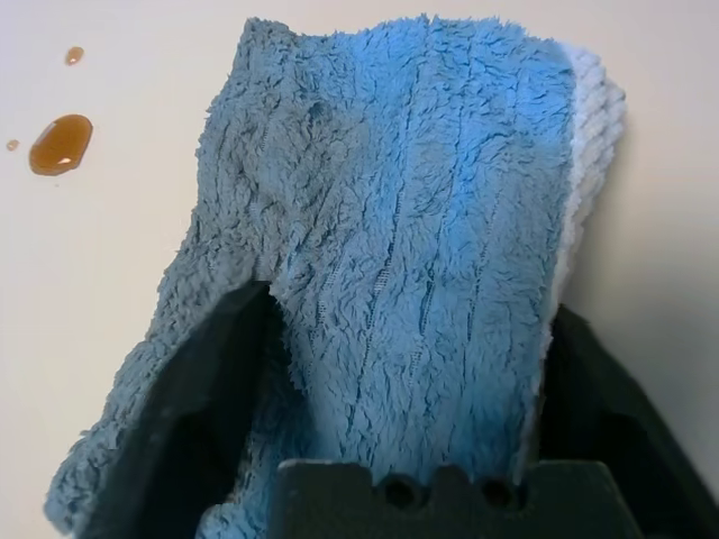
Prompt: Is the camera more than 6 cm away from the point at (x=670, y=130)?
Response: Yes

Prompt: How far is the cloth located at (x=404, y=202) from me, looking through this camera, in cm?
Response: Approx. 10.6 cm

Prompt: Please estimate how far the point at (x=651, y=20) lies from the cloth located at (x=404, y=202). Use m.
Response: Approx. 0.101 m

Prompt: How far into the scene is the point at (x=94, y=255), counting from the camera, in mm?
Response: Approx. 156 mm

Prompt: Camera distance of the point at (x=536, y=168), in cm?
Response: Approx. 10.3 cm

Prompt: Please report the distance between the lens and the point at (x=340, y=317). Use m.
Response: Approx. 0.103 m

